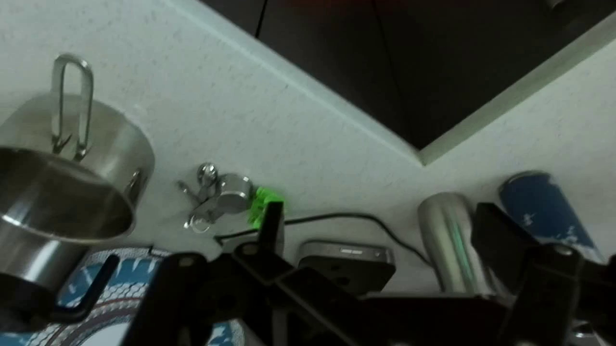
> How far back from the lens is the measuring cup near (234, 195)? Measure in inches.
19
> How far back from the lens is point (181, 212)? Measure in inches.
22
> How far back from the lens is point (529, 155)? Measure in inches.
18
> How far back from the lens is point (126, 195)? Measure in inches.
16
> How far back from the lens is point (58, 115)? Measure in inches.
14
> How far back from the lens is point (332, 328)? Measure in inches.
3
